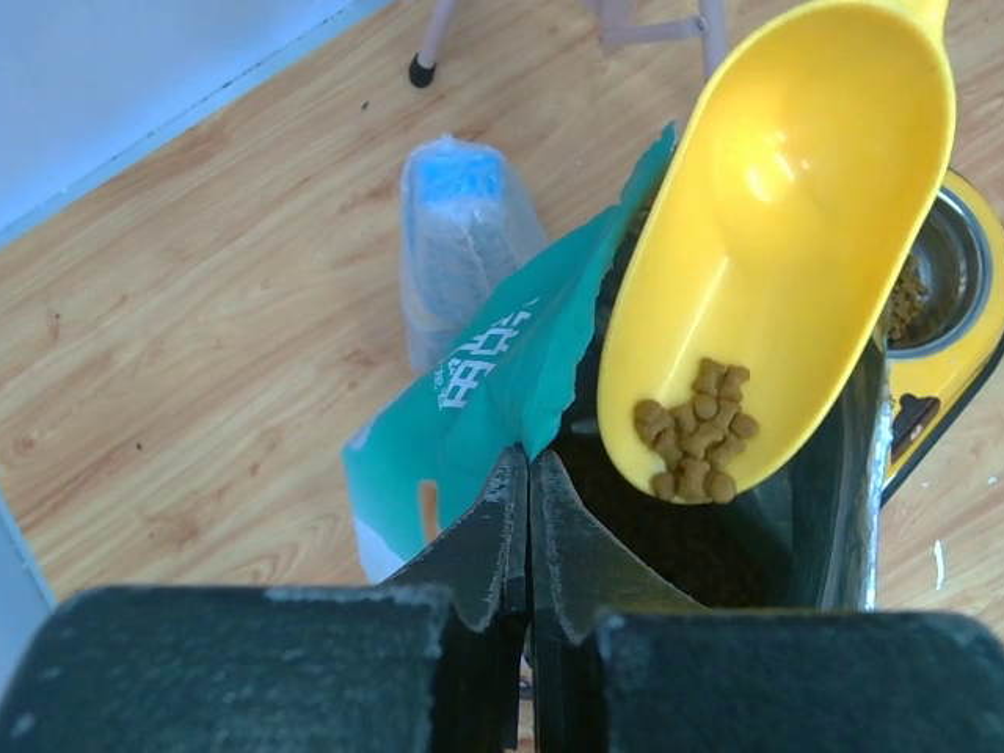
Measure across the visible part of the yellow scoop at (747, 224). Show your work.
True size ≈ 6.1 cm
Opposite edges: (662, 187), (891, 288)
Size in the image = √((891 - 662)² + (288 - 187)²) = 250 px
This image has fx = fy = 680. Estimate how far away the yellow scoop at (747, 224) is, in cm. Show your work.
Distance = focal length · true size / size in the image = 680 · 6.1 / 250 = 16.6 cm
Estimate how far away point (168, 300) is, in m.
0.525
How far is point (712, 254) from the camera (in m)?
0.172
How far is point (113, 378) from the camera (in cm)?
51.9
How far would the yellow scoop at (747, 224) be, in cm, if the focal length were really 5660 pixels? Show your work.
Distance = focal length · true size / size in the image = 5660 · 6.1 / 250 = 138.1 cm
